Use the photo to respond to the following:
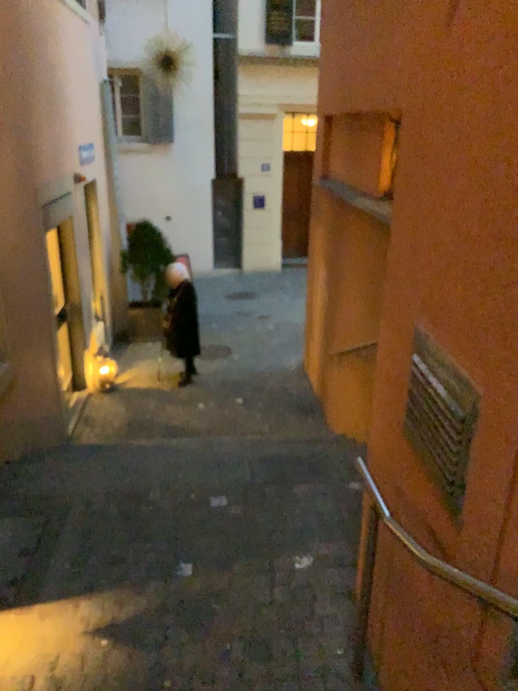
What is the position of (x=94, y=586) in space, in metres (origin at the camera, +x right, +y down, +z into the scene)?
(-0.78, 1.18, 2.76)

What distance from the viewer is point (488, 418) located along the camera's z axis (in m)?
1.29

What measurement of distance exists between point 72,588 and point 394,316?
1975 mm

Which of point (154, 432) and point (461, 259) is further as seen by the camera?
point (154, 432)

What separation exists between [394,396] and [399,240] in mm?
557

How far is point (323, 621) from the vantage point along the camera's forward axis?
8.36 feet

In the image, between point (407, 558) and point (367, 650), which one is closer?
point (407, 558)

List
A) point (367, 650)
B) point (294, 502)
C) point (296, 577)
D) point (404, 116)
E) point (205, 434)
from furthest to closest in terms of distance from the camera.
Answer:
point (205, 434) → point (294, 502) → point (296, 577) → point (367, 650) → point (404, 116)

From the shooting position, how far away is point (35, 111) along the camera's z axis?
4773 mm

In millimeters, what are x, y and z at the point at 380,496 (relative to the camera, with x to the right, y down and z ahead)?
(470, 609, 2227)

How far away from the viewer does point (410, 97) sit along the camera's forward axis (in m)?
1.81

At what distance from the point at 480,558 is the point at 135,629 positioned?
1.72 metres

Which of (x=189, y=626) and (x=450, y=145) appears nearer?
(x=450, y=145)

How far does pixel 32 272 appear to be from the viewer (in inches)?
183

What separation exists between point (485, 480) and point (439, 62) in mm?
1125

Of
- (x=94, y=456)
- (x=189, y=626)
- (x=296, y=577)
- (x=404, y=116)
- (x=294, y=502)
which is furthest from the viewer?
(x=94, y=456)

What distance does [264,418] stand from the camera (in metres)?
4.60

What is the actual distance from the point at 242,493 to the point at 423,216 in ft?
7.53

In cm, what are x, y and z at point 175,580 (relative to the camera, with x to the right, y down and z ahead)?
(-40, 116, 279)

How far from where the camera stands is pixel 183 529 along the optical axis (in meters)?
3.18

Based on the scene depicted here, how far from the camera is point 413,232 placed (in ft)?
6.04

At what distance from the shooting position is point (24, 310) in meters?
4.52

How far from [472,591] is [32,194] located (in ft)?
14.6
